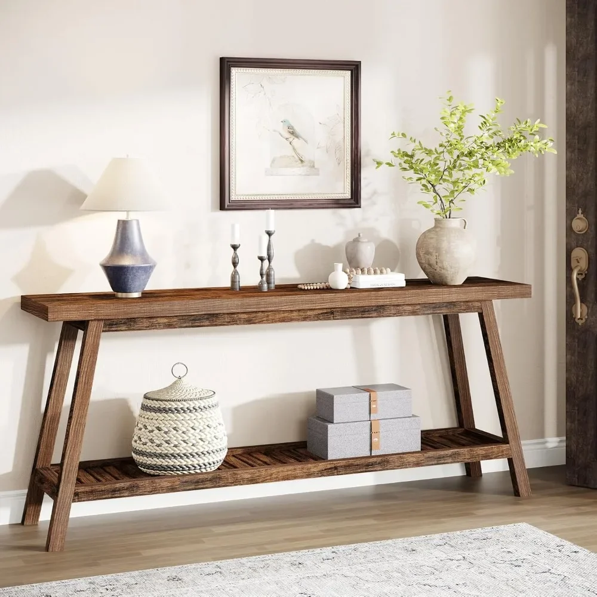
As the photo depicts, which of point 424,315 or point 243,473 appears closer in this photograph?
point 243,473

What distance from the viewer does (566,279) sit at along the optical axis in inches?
165

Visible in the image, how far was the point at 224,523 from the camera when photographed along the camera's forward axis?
367 cm

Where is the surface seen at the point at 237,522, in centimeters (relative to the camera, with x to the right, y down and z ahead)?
(-23, 86, 369)

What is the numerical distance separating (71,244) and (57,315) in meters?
0.55

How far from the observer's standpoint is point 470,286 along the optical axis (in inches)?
152

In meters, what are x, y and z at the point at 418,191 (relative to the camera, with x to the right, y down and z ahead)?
(0.52, -0.47, 4.18)

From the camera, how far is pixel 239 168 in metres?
3.88

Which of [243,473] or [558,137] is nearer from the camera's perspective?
[243,473]

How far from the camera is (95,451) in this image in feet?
12.5

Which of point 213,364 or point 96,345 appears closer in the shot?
point 96,345

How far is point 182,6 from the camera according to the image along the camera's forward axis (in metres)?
3.77

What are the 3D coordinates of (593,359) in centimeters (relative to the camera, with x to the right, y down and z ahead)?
(126, 26, 411)

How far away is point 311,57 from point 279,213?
66 centimetres

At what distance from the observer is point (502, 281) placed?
407 cm

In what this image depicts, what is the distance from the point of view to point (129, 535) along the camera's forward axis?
3.53 m

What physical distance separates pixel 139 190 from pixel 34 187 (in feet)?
1.49

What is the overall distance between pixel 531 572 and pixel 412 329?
54.5 inches

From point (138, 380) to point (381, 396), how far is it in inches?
38.4

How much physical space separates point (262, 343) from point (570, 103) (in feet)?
5.42

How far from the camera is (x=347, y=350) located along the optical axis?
163 inches
